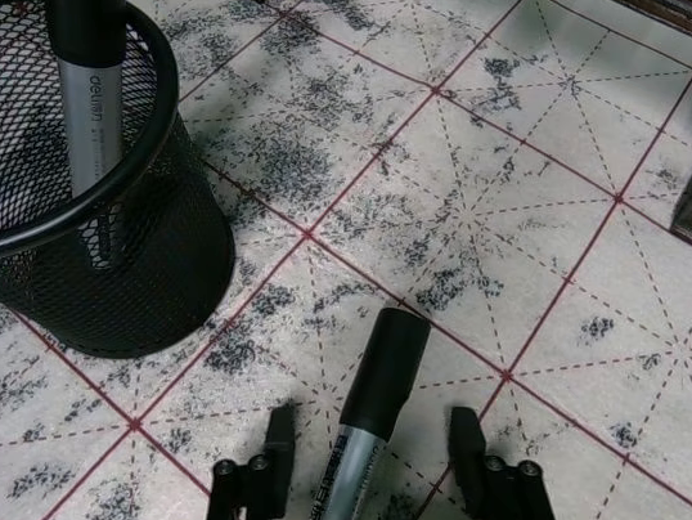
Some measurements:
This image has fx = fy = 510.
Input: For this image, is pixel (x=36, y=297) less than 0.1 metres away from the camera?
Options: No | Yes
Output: No
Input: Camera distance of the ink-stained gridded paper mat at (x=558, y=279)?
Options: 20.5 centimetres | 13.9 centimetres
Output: 20.5 centimetres
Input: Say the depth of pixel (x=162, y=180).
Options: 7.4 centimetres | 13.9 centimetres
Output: 13.9 centimetres
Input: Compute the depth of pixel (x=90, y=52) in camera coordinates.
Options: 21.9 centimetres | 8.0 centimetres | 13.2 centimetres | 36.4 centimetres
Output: 13.2 centimetres
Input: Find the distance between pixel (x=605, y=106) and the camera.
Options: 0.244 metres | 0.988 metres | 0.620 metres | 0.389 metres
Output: 0.244 metres
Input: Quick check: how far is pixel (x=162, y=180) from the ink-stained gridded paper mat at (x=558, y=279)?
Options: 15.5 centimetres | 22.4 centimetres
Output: 15.5 centimetres
